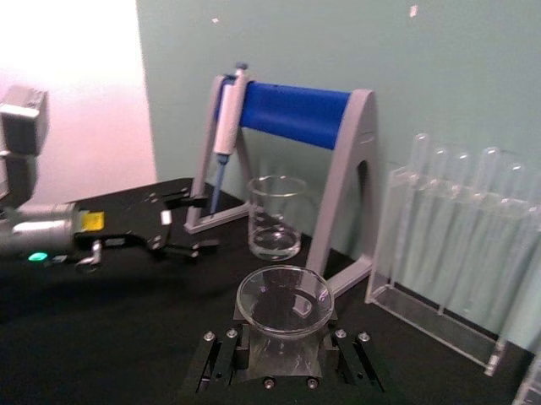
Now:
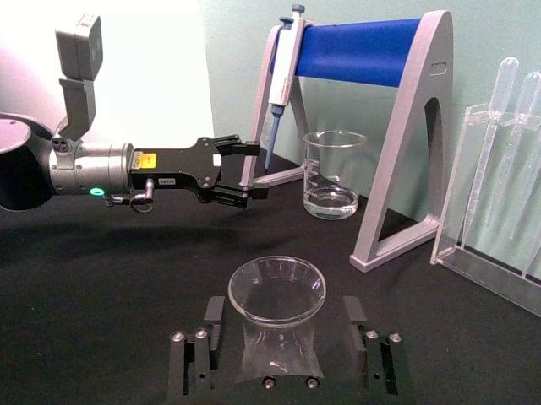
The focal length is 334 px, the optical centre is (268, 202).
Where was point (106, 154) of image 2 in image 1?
[47, 218]
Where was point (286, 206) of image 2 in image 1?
[232, 247]
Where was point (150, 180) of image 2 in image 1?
[97, 243]
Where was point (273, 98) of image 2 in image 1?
[218, 145]
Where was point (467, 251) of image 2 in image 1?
[396, 289]
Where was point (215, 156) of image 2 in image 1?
[163, 213]
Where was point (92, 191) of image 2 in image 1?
[31, 258]
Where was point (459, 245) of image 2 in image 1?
[389, 284]
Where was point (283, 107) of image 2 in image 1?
[228, 156]
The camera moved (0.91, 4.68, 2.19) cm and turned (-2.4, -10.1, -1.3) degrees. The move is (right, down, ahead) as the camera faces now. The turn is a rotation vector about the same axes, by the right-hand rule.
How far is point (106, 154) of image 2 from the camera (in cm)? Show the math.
Match in image 1: (47, 218)
Lens distortion: small
Corrected for the turn = (47, 218) rotated by (2.4, 10.1, 1.3) degrees = (124, 199)
Parallax in y = 199 - 154 = 45 px
Pixels from centre = 199 - 202 = -3 px
Depth = (focal length · move down - pixels from centre · move ahead) / parallax = (334 · 4.68 - (-3) · 2.19) / 45 = (1563.12 - (-6.57)) / 45 = 1569.69 / 45 = 34.9 cm
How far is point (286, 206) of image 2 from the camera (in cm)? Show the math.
Match in image 1: (232, 247)
Lens distortion: small
Corrected for the turn = (232, 247) rotated by (2.4, 10.1, 1.3) degrees = (290, 233)
Parallax in y = 233 - 206 = 27 px
Pixels from centre = 233 - 202 = 31 px
Depth = (focal length · move down - pixels from centre · move ahead) / parallax = (334 · 4.68 - 31 · 2.19) / 27 = (1563.12 - 67.89) / 27 = 1495.23 / 27 = 55.4 cm
